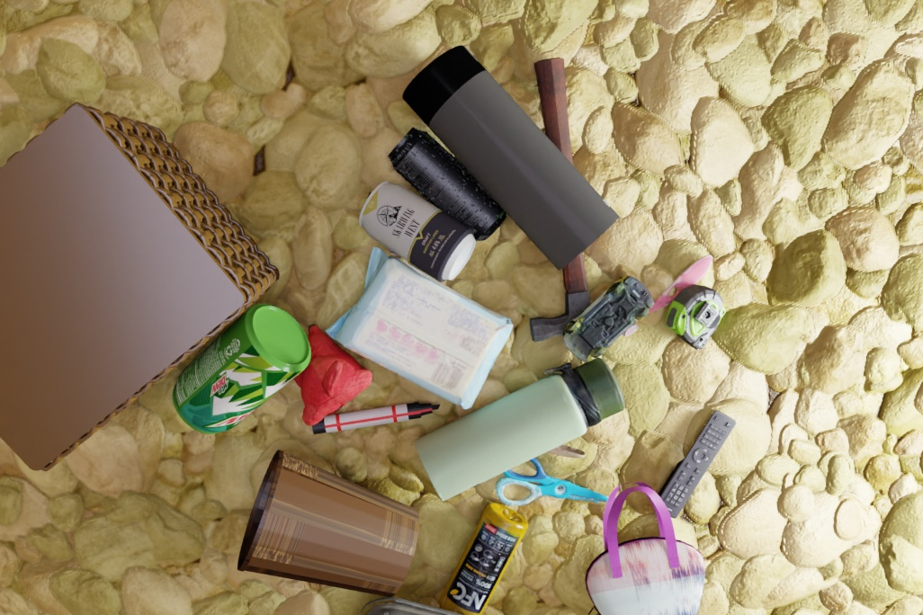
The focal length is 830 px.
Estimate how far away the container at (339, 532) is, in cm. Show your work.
Edge pixels: (252, 507), (413, 560)
True span across the view ≈ 18.6 cm
Apparent span = √((413 − 252)² + (560 − 507)²) = 169 px
Distance from the camera = focal length × true span / apparent span = 830 × 18.6 / 169 = 91.3 cm
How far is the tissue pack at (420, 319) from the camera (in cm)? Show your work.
Edge pixels: (359, 298), (492, 367)
True span across the view ≈ 16.3 cm
Apparent span = √((492 − 359)² + (367 − 298)²) = 150 px
Distance from the camera = focal length × true span / apparent span = 830 × 16.3 / 150 = 90.2 cm
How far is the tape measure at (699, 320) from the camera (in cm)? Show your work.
Edge pixels: (716, 291), (682, 340)
True span across the view ≈ 6.6 cm
Apparent span = √((716 − 682)² + (340 − 291)²) = 60 px
Distance from the camera = focal length × true span / apparent span = 830 × 6.6 / 60 = 91.3 cm
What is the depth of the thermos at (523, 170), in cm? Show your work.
Edge pixels: (425, 65), (589, 246)
True span across the view ≈ 25.1 cm
Apparent span = √((589 − 425)² + (246 − 65)²) = 244 px
Distance from the camera = focal length × true span / apparent span = 830 × 25.1 / 244 = 85.4 cm
